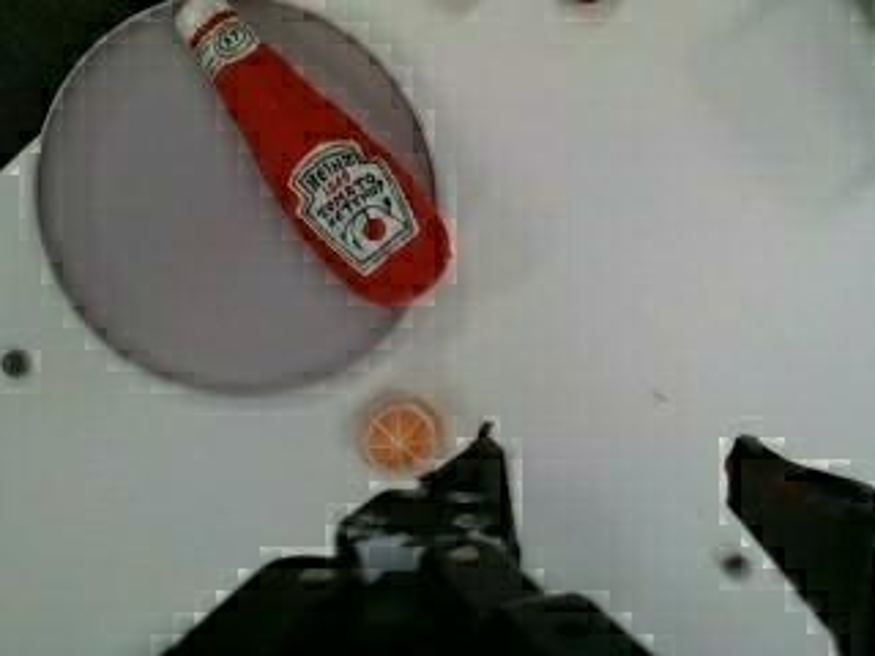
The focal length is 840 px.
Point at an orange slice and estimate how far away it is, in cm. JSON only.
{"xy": [400, 435], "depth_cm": 54.4}
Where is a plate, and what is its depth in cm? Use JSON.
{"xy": [154, 258], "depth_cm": 51.8}
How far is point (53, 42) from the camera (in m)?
1.247
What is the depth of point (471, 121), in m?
0.539
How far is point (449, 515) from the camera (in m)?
0.122
